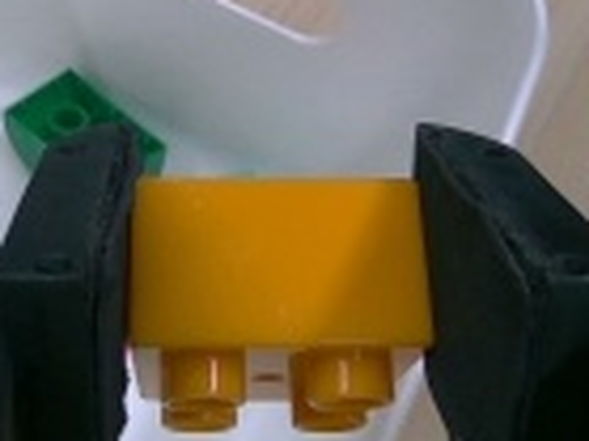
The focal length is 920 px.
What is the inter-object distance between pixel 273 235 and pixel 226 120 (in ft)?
0.682

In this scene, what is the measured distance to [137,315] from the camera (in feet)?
0.310

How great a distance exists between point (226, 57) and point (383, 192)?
18.5 cm

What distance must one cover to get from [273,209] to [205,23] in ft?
0.596

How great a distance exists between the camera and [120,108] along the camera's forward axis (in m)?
0.326

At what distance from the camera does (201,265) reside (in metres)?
0.096

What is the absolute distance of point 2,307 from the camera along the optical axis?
0.239ft

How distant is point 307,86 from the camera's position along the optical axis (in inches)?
10.65

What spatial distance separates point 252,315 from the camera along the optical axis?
0.096 meters

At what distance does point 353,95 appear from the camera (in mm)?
263

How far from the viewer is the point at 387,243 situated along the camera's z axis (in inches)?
3.91

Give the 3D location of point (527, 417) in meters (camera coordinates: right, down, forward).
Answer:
(0.018, 0.015, 0.076)

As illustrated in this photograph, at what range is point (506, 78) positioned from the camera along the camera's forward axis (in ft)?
0.647

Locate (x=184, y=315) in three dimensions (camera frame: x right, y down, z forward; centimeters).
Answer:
(-1.2, 1.0, 9.5)

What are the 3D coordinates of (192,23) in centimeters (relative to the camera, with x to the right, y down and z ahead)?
(-3.1, -5.9, 27.2)
